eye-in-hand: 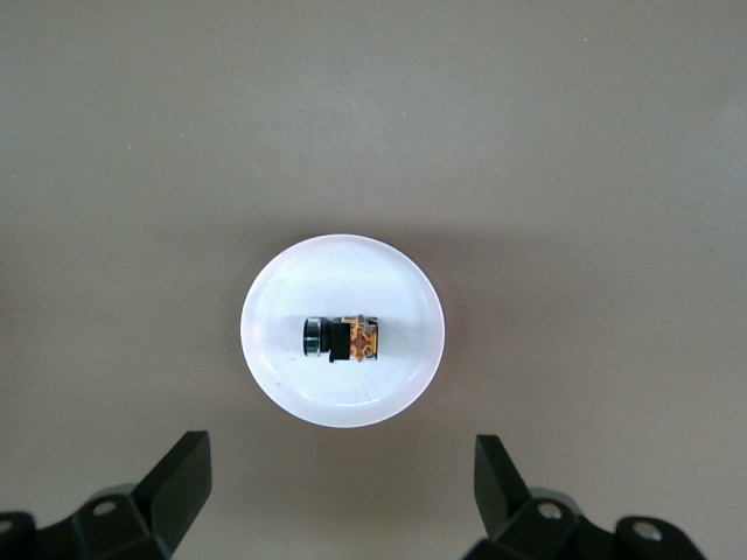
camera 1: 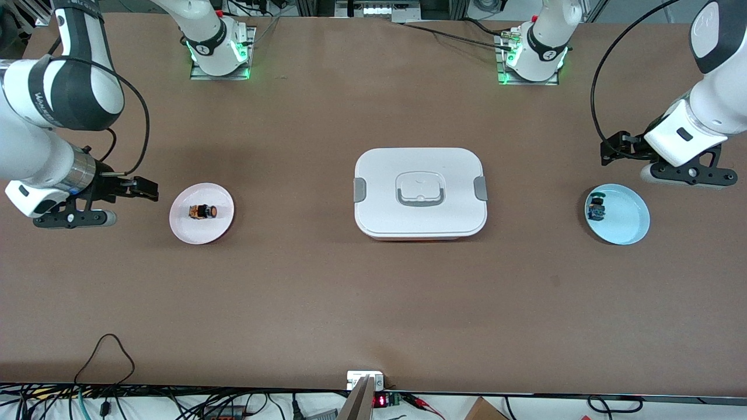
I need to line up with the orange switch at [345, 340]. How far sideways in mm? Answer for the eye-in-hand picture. 14mm to the left.
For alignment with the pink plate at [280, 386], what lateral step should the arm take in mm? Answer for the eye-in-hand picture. 78mm to the left.
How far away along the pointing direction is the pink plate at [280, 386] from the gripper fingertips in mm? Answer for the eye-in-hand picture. ~260mm.
